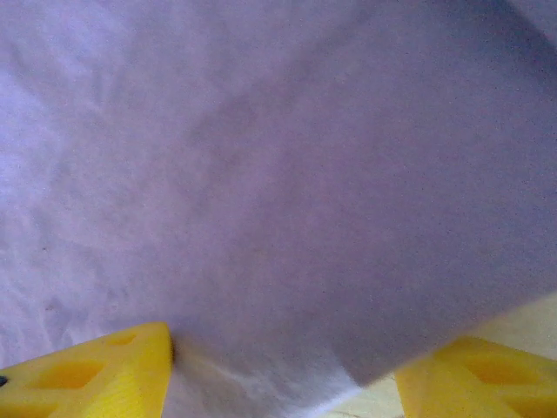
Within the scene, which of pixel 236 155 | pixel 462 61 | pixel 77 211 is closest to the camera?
pixel 462 61

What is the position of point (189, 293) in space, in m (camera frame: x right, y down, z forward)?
(-0.028, 0.027, 0.112)

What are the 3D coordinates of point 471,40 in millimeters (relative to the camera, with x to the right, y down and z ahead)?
(38, -32, 65)

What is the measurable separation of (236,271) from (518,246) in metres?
0.072

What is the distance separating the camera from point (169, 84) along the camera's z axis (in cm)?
8.9

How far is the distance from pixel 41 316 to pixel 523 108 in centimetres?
18.5

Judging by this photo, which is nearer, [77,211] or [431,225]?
[431,225]

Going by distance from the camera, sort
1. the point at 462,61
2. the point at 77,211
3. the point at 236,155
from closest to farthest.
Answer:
1. the point at 462,61
2. the point at 236,155
3. the point at 77,211

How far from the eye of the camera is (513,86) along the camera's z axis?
2.56 inches

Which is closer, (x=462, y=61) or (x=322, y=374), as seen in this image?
(x=462, y=61)

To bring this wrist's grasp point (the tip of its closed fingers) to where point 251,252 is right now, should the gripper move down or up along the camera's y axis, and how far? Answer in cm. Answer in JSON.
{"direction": "up", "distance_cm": 2.3}

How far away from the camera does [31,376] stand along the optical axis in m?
0.064

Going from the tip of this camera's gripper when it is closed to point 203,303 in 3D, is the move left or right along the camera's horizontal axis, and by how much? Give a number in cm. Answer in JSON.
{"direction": "left", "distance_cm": 2.5}

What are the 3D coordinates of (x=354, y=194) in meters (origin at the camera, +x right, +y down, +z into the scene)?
(0.019, -0.004, 0.083)

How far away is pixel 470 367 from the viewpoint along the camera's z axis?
7.0 cm

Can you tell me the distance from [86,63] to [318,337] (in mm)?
102

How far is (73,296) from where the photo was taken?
136 mm

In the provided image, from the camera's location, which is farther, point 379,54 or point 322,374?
point 322,374

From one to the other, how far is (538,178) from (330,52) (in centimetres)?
5.0

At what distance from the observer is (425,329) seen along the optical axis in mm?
81

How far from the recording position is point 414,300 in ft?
0.285

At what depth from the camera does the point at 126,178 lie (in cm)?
10.5

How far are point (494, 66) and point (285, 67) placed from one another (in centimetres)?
4.2

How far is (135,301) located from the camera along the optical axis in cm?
12.4

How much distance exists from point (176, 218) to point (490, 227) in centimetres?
8.3

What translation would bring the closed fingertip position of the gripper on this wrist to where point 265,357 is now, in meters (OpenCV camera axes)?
(-0.004, 0.010, 0.011)

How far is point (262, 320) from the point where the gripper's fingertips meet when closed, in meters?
0.012
